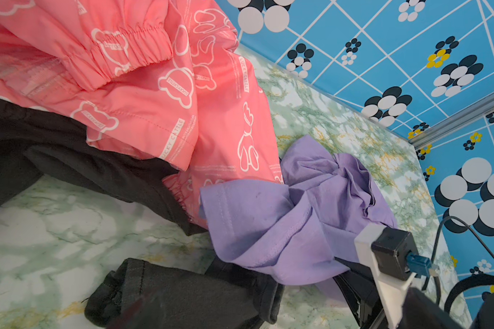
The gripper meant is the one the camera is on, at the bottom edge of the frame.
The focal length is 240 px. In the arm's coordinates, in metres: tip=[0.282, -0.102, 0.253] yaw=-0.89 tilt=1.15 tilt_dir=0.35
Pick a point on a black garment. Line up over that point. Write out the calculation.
Black garment: pixel (219, 304)
Where the gripper would land: (145, 323)
Gap right in the picture: about 0.056 m
Gap up in the picture: about 0.014 m
Picture right, in the arm's axes = (cos(yaw), sin(yaw)) = (cos(-0.89), sin(-0.89)) = (0.629, -0.777)
Picture up, in the arm's axes = (-sin(yaw), cos(yaw)) = (0.777, 0.629)
Move = gap right * picture right + gap up * picture up = 0.056 * (0.629, -0.777) + 0.014 * (0.777, 0.629) = (0.046, -0.035) m
Target = tip + move = (0.282, -0.102) + (0.046, -0.035) = (0.328, -0.137) m
Length of the move = sqrt(0.046^2 + (-0.035)^2) = 0.058 m
Already lined up (within 0.02 m)? 0.058 >= 0.02, so no
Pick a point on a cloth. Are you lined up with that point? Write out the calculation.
Cloth: pixel (280, 229)
Where the gripper would land: (145, 323)
Gap right in the picture: about 0.073 m
Gap up in the picture: about 0.068 m
Picture right, in the arm's axes = (cos(yaw), sin(yaw)) = (cos(-0.89), sin(-0.89)) = (0.629, -0.777)
Picture up, in the arm's axes = (-sin(yaw), cos(yaw)) = (0.777, 0.629)
Move = gap right * picture right + gap up * picture up = 0.073 * (0.629, -0.777) + 0.068 * (0.777, 0.629) = (0.099, -0.014) m
Target = tip + move = (0.282, -0.102) + (0.099, -0.014) = (0.381, -0.116) m
Length of the move = sqrt(0.099^2 + (-0.014)^2) = 0.100 m
Lined up (within 0.02 m)? 0.100 >= 0.02, so no
